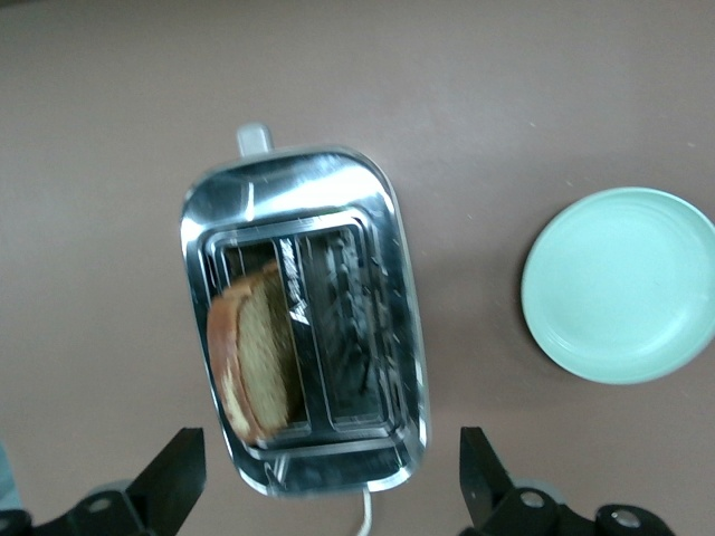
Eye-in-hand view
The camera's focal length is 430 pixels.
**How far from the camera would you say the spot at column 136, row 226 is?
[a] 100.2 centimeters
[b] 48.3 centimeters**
b

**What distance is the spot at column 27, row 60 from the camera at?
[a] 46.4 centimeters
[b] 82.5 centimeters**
a

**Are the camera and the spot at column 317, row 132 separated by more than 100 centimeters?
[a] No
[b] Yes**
a

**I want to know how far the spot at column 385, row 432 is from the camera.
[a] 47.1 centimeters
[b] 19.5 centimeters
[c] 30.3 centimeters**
c

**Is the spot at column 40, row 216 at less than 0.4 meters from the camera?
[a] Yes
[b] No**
b

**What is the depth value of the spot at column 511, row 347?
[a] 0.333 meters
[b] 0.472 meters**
b

